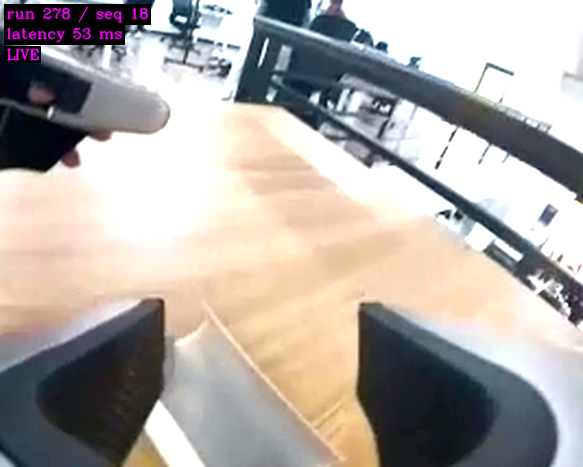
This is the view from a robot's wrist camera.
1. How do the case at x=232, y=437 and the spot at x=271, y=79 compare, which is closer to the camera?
The case at x=232, y=437
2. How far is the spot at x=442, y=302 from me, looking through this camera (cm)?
48.1 cm
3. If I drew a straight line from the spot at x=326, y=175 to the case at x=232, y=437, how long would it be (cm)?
55.5 cm
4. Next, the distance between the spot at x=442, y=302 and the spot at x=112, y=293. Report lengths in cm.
43.1 cm
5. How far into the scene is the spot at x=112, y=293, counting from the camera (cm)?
30.6 cm
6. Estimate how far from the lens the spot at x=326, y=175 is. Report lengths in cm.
71.2 cm
